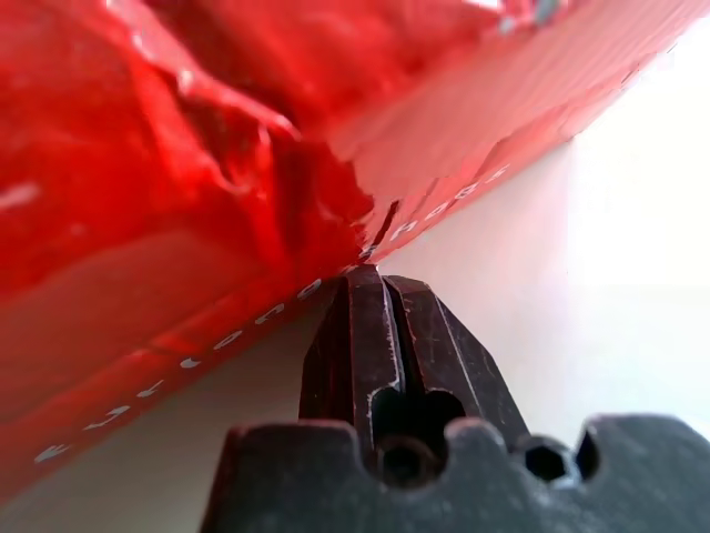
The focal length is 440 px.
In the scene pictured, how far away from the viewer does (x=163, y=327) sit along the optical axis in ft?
0.24

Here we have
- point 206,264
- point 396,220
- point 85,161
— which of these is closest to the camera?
point 85,161

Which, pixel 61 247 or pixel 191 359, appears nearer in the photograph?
pixel 61 247

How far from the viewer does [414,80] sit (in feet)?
0.21

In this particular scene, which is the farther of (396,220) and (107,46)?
(396,220)

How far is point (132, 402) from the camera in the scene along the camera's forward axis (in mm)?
91

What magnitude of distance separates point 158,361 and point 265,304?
2.2 cm

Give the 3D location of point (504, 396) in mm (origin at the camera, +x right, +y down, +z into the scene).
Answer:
(23, 19, 64)

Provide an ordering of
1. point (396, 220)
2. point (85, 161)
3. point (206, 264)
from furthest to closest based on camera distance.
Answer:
1. point (396, 220)
2. point (206, 264)
3. point (85, 161)

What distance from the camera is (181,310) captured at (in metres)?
0.07

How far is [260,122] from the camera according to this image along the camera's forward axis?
0.186ft

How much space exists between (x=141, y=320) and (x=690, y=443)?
0.255 ft

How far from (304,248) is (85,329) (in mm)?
35

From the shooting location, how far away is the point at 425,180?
0.275ft

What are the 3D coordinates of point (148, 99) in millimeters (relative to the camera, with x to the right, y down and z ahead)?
(-22, -18, 47)

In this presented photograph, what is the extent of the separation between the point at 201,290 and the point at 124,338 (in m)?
0.01

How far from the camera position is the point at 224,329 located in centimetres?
8.2

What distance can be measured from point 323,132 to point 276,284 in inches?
1.18

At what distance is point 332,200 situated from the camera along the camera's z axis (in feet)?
0.23

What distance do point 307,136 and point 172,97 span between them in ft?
0.06

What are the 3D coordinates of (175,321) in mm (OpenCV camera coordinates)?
(-29, 9, 73)

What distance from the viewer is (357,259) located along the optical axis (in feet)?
0.32

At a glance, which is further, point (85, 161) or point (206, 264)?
point (206, 264)
